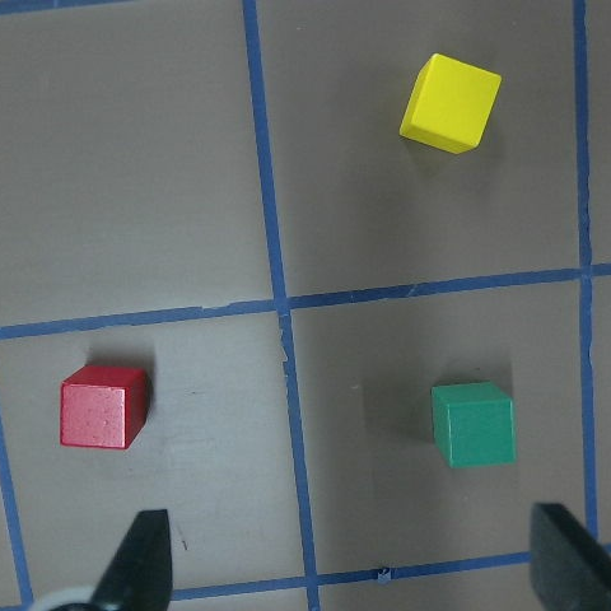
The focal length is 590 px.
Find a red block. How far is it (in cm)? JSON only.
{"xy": [106, 400], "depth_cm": 42.0}
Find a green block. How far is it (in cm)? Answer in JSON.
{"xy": [472, 414], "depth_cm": 42.9}
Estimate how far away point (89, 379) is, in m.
0.43
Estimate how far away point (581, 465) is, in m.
0.49
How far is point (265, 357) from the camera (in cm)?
47.1
